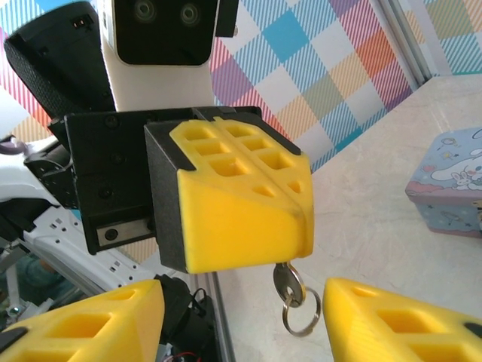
Q: gripper to the pale blue cartoon tin near (452, 189): go left or go right? Answer in JSON.
A: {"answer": "right"}
